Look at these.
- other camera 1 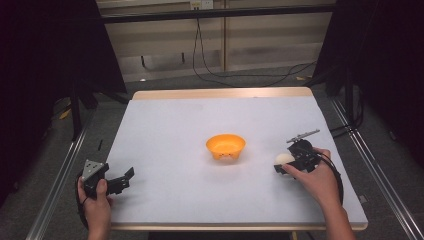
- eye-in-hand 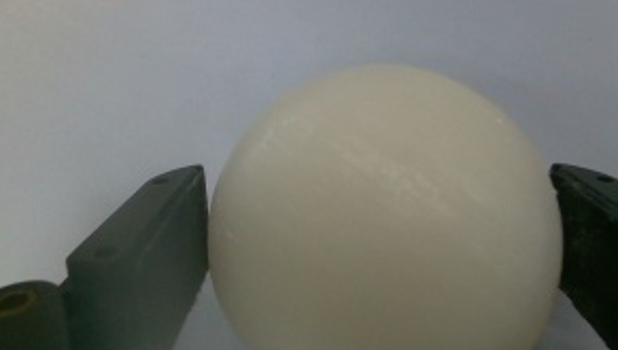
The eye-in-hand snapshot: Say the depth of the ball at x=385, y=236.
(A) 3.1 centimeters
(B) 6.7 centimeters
B
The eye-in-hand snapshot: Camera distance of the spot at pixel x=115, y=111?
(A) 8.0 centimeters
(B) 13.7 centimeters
B
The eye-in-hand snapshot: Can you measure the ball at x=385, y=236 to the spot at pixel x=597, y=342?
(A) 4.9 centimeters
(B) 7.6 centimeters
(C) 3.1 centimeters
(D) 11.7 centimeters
B
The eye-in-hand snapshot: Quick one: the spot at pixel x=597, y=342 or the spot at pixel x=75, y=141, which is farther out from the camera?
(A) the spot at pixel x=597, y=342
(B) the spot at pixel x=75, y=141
B
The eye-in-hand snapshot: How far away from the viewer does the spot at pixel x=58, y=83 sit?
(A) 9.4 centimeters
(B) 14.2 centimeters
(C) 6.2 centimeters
B
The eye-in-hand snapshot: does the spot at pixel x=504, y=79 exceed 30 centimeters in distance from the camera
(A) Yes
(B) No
B
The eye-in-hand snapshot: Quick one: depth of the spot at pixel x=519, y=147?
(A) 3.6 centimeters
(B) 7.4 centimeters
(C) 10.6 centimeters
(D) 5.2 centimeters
B
